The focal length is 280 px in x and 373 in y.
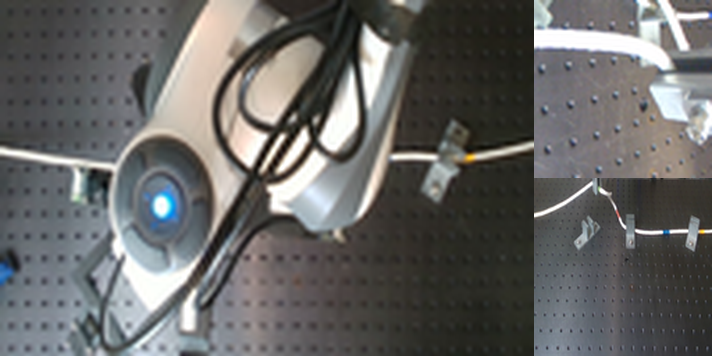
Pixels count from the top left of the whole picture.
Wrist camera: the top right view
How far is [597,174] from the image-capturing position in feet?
0.855

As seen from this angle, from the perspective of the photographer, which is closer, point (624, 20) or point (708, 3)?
point (624, 20)

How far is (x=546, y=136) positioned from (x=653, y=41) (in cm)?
13.8

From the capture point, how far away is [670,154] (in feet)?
1.067

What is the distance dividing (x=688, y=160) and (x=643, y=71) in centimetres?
11.9

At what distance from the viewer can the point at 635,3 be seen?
0.926ft

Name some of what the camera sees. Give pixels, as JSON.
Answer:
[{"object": "cable", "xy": [557, 41]}]

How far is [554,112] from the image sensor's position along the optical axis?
0.739 feet

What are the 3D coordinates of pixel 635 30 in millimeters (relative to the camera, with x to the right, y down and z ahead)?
(12, -44, 283)

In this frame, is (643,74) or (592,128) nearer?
(592,128)

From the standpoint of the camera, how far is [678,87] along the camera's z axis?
12.8 cm

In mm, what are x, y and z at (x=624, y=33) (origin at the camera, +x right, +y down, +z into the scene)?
(1, -40, 273)

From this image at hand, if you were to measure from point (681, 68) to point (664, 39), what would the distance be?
6.91 inches

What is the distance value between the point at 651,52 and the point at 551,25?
0.376 ft

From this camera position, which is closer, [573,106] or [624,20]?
[573,106]

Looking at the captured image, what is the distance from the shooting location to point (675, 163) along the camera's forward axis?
0.332 metres

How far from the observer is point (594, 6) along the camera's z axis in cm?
24.9

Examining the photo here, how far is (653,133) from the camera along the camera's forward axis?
30.5 centimetres
